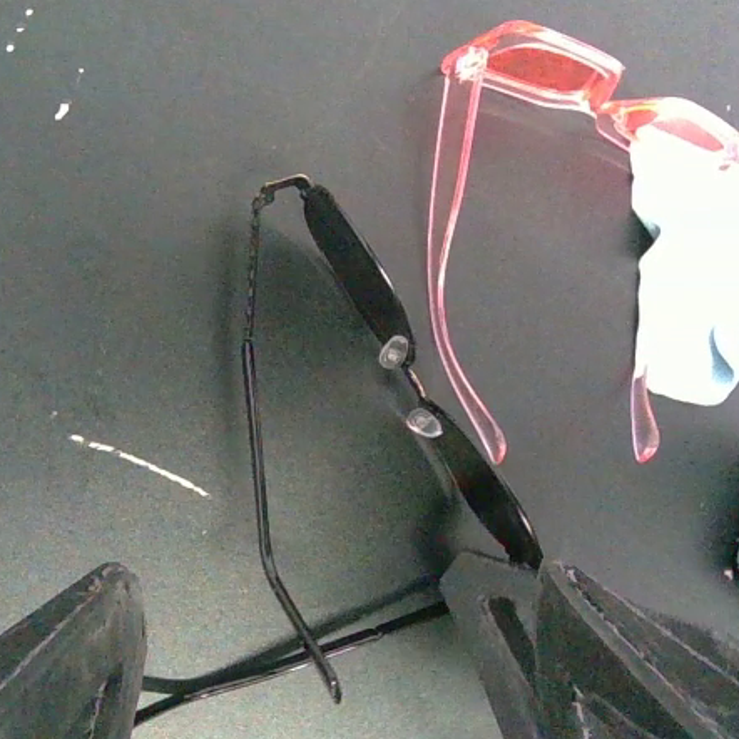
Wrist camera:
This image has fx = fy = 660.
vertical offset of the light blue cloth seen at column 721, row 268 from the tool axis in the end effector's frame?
2.2 cm down
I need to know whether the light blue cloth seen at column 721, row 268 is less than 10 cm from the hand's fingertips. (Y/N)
N
